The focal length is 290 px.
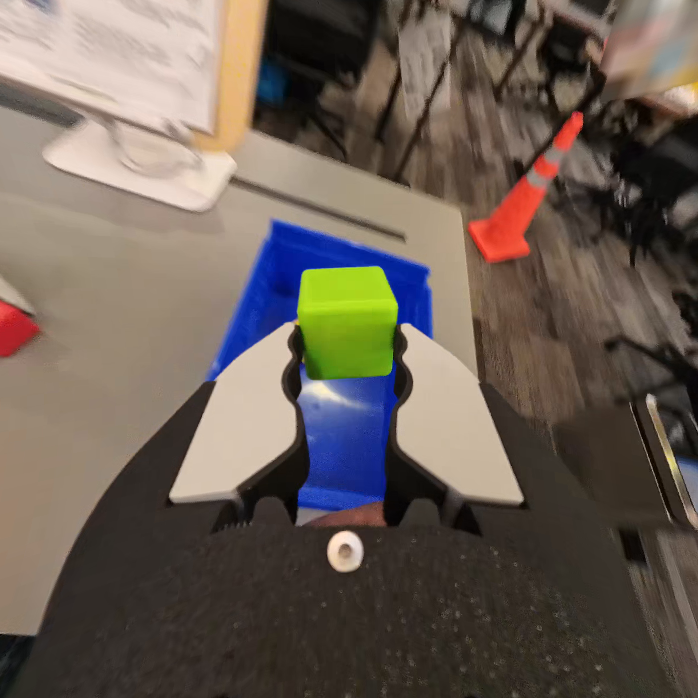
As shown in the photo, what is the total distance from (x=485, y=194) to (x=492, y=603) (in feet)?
8.738

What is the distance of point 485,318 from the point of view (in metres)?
1.564

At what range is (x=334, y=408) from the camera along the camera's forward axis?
36.5 centimetres

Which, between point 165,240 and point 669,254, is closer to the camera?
point 165,240

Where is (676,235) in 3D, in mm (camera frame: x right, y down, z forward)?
(2920, -1017, 2612)

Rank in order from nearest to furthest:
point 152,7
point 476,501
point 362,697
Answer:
point 362,697 < point 476,501 < point 152,7

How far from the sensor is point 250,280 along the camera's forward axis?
11.77 inches

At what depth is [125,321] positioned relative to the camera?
0.348m

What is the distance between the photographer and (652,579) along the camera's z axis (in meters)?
1.136

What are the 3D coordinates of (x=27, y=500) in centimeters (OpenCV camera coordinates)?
(-27.8, 13.1, 25.3)

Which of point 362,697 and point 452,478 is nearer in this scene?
point 362,697

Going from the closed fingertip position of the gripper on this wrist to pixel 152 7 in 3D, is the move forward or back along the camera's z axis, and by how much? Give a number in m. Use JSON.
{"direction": "forward", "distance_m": 0.153}

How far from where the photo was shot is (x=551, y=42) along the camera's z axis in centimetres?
310.7

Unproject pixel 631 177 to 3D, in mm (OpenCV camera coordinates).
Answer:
(1953, -1189, 2026)

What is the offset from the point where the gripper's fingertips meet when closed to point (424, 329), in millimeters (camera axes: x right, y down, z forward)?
(90, -14, 205)

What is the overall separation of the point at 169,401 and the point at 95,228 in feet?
0.893

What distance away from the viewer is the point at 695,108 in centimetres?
174.5

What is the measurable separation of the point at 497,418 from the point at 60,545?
359 mm

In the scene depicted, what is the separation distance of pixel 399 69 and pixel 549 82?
2718mm

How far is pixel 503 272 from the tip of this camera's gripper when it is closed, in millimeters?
1960

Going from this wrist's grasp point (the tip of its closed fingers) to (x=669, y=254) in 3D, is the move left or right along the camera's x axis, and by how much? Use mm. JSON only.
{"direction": "right", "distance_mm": 2841}

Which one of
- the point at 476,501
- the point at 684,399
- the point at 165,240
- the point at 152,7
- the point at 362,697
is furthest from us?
the point at 684,399

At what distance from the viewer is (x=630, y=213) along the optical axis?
236.7cm

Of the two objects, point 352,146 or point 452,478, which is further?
point 352,146

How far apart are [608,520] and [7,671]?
1536 mm

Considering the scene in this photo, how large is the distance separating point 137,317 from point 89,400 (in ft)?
0.346

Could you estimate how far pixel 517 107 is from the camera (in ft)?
11.039
